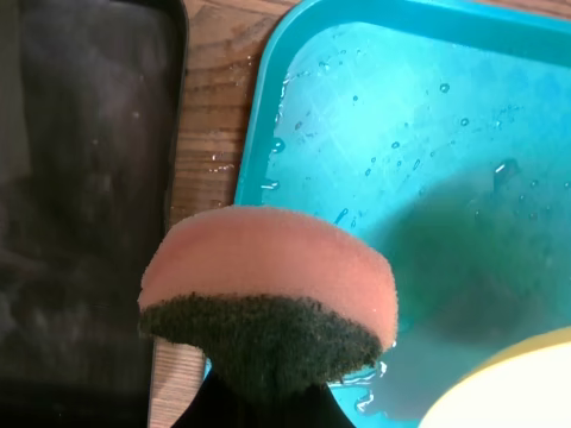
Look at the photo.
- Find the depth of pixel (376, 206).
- 222 millimeters
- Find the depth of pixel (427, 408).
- 260 millimeters
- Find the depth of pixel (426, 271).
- 234 millimeters
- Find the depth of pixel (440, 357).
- 250 millimeters
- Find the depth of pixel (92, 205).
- 211 millimeters
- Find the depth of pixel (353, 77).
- 204 millimeters
